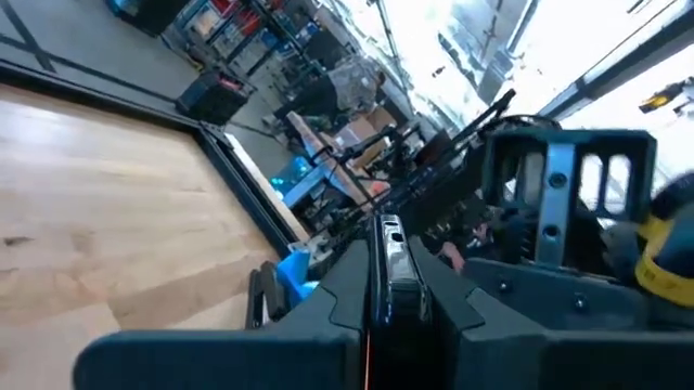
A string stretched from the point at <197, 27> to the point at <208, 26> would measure 13 cm.
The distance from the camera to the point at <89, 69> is 215 cm.
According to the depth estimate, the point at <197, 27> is 421 cm from the camera.
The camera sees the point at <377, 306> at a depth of 7 cm.
